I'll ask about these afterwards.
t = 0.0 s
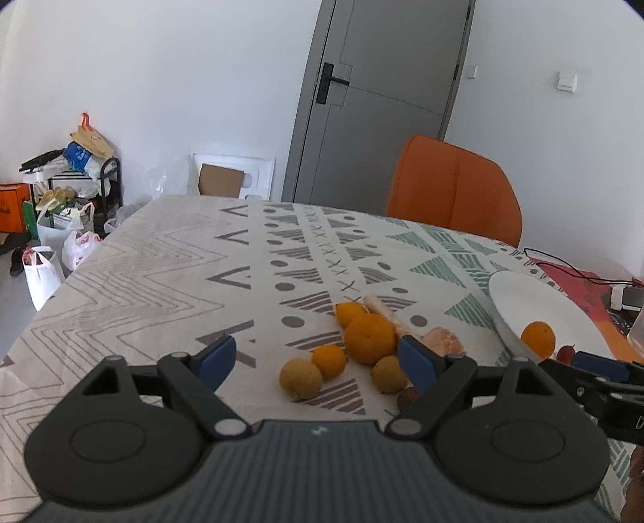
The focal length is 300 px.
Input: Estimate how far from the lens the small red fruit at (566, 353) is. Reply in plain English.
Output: The camera is separated from the small red fruit at (566, 353) by 9.5 inches.
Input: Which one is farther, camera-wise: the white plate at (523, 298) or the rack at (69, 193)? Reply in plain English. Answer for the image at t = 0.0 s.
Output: Of the white plate at (523, 298) and the rack at (69, 193), the more distant from the viewpoint is the rack.
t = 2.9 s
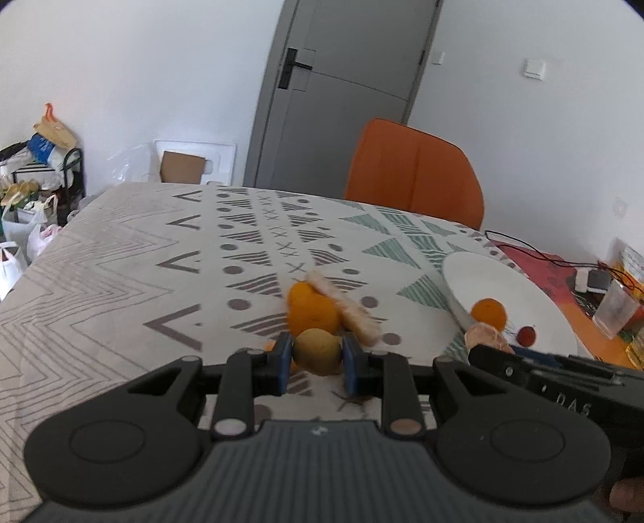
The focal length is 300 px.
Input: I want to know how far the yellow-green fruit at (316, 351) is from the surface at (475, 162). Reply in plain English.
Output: The surface at (475, 162) lies at a distance from the yellow-green fruit at (316, 351) of about 51.7 inches.
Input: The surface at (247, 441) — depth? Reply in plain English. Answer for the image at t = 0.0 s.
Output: The distance from the camera to the surface at (247, 441) is 2.1 inches.
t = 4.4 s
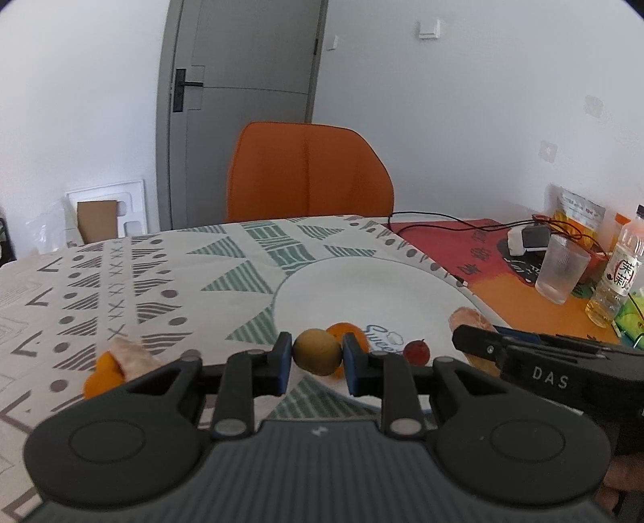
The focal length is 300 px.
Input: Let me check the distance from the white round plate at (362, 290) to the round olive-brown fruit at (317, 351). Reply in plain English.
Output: The white round plate at (362, 290) and the round olive-brown fruit at (317, 351) sit about 7.6 inches from each other.
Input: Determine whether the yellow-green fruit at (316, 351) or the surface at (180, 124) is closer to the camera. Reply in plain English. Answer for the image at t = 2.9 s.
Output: Checking the yellow-green fruit at (316, 351) against the surface at (180, 124), the one with less depth is the yellow-green fruit at (316, 351).
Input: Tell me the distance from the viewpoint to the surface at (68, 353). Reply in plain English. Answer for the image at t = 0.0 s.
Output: The camera sees the surface at (68, 353) at a depth of 6.0 inches.
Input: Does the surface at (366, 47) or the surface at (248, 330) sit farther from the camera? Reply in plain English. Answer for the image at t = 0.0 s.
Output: Between the surface at (366, 47) and the surface at (248, 330), the greater distance from the camera belongs to the surface at (366, 47).
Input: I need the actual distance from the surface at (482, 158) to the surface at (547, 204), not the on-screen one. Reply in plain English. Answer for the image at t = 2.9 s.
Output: A straight line from the surface at (482, 158) to the surface at (547, 204) would be 15.6 inches long.
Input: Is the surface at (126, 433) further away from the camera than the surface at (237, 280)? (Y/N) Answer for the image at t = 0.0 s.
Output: N.
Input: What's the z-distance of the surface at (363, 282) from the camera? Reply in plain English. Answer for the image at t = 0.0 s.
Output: In camera coordinates, the surface at (363, 282) has a depth of 12.2 inches.
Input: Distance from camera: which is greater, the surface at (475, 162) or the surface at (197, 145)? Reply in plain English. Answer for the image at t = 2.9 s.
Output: Of the pair the surface at (475, 162) and the surface at (197, 145), the one farther out is the surface at (197, 145).
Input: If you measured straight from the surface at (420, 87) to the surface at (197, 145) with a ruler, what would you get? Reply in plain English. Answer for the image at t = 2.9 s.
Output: Measured point to point, the surface at (420, 87) and the surface at (197, 145) are 52.1 inches apart.
